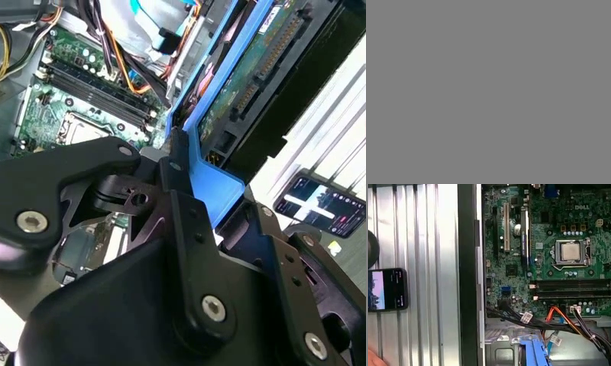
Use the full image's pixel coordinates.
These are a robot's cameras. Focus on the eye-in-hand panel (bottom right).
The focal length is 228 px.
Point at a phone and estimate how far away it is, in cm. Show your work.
Position in the image: (373, 290)
Endpoints: (371, 270), (373, 311)
Apparent size = sqrt((373 - 371)**2 + (311 - 270)**2) = 41 px
Physical size ~ 7.8 cm
Depth = focal length * physical size / apparent size = 228 * 7.8 / 41 = 43.4 cm
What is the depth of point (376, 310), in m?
0.43
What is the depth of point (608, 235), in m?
0.42
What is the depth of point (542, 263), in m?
0.42
